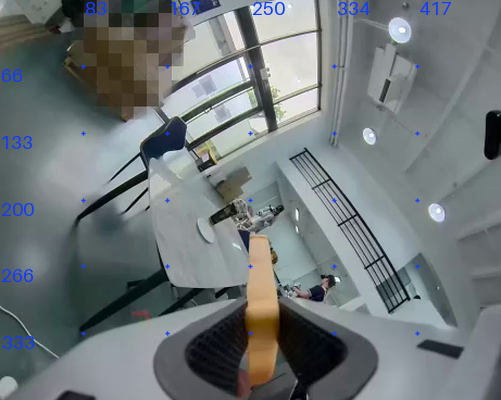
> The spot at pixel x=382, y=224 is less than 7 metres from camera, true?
yes
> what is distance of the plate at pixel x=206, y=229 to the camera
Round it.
The estimated depth of the plate at pixel x=206, y=229 from the camera is 0.9 metres.
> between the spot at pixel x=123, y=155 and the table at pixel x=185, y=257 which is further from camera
Checking the spot at pixel x=123, y=155 against the table at pixel x=185, y=257, the farther from the camera turns out to be the spot at pixel x=123, y=155.
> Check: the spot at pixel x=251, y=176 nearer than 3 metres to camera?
no
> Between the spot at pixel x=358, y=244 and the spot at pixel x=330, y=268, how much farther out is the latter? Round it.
From the camera, the spot at pixel x=330, y=268 is more distant than the spot at pixel x=358, y=244 by 1.1 metres.
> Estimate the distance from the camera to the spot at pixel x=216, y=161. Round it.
The camera is separated from the spot at pixel x=216, y=161 by 4.6 metres.
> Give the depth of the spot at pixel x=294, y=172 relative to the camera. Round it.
The spot at pixel x=294, y=172 is at a depth of 5.5 metres.
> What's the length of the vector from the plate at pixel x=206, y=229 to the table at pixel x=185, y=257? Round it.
The distance of the plate at pixel x=206, y=229 from the table at pixel x=185, y=257 is about 0.3 metres.
